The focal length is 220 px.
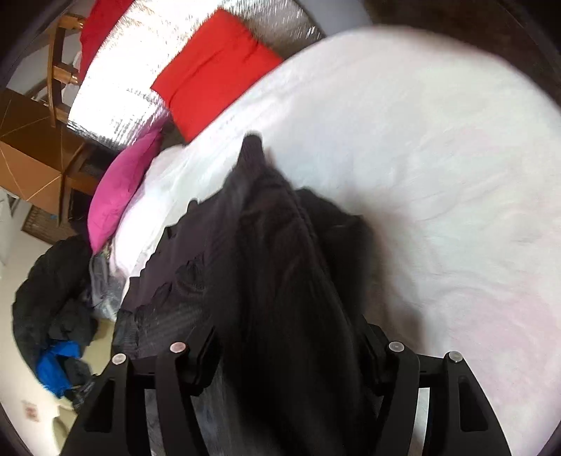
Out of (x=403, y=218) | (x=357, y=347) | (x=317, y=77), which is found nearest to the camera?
(x=357, y=347)

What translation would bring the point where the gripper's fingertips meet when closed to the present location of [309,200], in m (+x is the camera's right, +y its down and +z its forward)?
(0.018, -0.070, 0.026)

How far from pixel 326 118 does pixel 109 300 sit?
33.10 inches

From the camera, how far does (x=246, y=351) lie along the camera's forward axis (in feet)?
0.300

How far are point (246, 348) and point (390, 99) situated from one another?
235 mm

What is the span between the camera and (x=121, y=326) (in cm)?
28.9

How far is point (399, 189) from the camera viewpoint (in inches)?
5.18

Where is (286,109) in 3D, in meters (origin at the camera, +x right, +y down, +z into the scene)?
(0.004, -0.185, 0.249)

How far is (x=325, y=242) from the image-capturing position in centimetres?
12.3

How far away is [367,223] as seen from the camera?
0.141m

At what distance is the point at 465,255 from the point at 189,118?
699 millimetres

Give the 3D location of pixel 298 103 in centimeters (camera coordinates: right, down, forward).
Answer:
(1.9, -18.9, 23.9)

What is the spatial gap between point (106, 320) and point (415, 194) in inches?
38.37

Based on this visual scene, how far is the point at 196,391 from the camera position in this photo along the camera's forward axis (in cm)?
6.2

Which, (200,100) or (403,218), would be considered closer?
(403,218)

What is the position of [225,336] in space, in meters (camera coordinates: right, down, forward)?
(-0.028, 0.044, 0.095)

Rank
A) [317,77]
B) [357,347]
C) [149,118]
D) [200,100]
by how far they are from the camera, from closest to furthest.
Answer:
[357,347] < [317,77] < [200,100] < [149,118]

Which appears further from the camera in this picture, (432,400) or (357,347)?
(357,347)

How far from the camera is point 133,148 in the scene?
1.730ft

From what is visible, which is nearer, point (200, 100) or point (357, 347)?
point (357, 347)

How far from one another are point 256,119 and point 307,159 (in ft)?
0.535

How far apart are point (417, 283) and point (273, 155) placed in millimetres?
199

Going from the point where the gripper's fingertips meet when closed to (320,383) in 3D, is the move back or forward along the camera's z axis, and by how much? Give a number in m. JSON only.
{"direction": "back", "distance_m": 0.054}

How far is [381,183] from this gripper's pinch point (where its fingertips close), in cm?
11.0

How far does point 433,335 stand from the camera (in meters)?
0.093

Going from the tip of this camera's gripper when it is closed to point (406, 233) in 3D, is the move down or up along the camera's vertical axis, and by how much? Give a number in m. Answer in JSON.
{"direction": "up", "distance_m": 0.045}

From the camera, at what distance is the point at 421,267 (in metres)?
0.109
